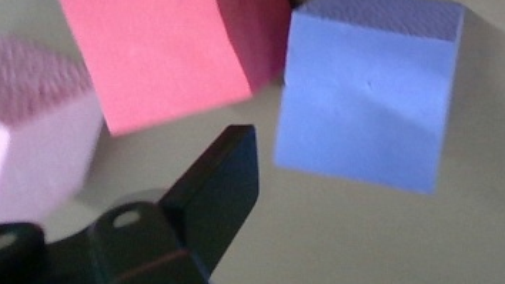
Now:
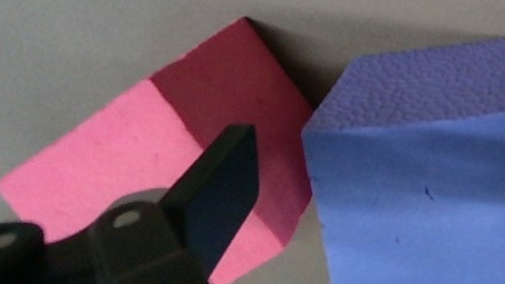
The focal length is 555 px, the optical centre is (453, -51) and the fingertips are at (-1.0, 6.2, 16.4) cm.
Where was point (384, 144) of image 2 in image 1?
[349, 40]
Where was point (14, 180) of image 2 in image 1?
out of view
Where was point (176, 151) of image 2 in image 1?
out of view
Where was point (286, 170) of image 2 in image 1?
[266, 44]
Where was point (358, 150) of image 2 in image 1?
[329, 39]
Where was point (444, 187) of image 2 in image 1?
[382, 83]
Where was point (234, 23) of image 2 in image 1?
out of view
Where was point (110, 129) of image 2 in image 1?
out of view
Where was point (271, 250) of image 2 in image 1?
[242, 94]
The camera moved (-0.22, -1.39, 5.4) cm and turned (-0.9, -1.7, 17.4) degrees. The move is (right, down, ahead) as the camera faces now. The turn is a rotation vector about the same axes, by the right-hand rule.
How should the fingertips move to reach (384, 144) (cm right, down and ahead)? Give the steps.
In image 1: (349, 40)
Lens distortion: small
With the camera's turn undone = (349, 40) rotated by (0.9, 1.7, -17.4) degrees = (396, 55)
Disparity in y = 55 - 144 = -89 px
Pixels from centre = 55 - (-51) = 106 px
Depth = (focal length * move down - pixels from centre * move ahead) / disparity = (555 * (-1.39) - 106 * 5.4) / (-89) = (-771.45 - 572.4) / (-89) = -1343.85 / (-89) = 15.1 cm
Right of the camera = (x - centre x) * depth / focal length = (384 - 453) * 15.1 / 555 = -1.9 cm
Down from the camera = (y - centre y) * depth / focal length = (144 - (-51)) * 15.1 / 555 = 5.3 cm
Offset = (right, down, depth) - fingertips = (-1.9, 5.3, 15.1) - (-1.0, 6.2, 16.4) = (-0.9, -0.9, -1.3) cm
Would the fingertips close on that exact spot? yes
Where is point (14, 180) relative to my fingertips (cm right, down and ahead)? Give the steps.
In image 1: out of view, so can't triangulate
Estimated depth ~ 15.6 cm
Right of the camera ~ -12.5 cm
Down from the camera ~ 6.6 cm
Offset = (right, down, depth) - fingertips = (-12.5, 6.6, 15.6) - (-1.0, 6.2, 16.4) = (-11.5, 0.4, -0.8) cm
Would the fingertips close on that exact spot? no
